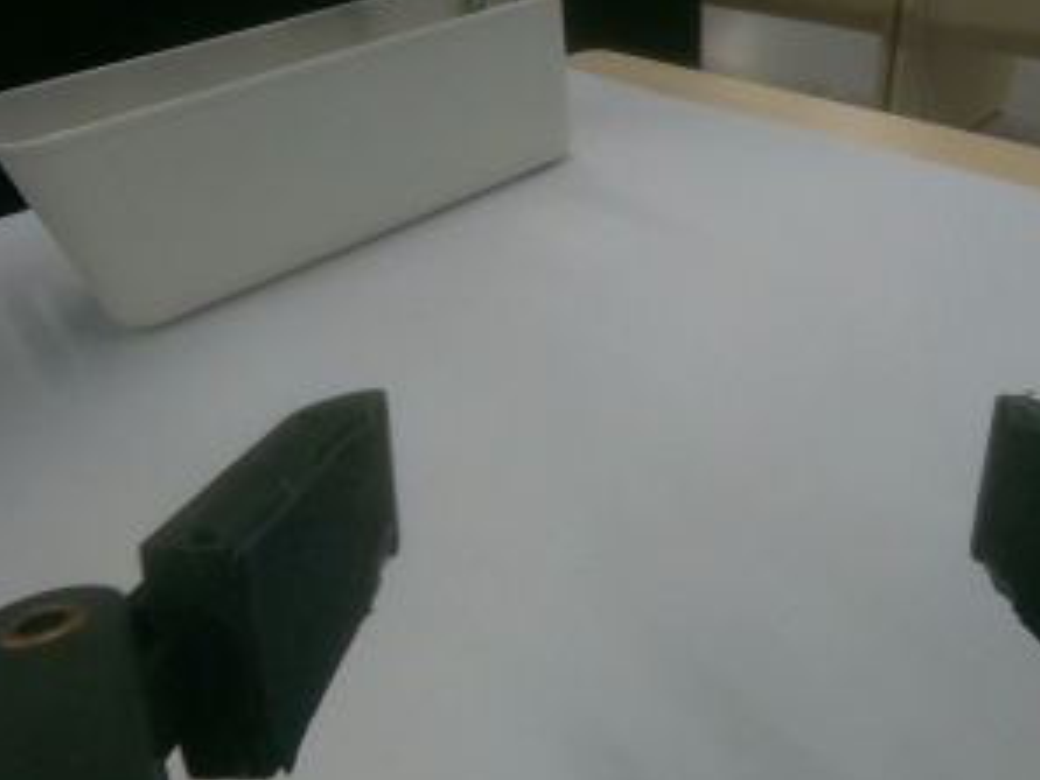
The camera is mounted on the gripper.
What's the end-to-end length of the white bin, in inches? Roughly is fine. Tell me briefly.
Answer: close to 10 inches
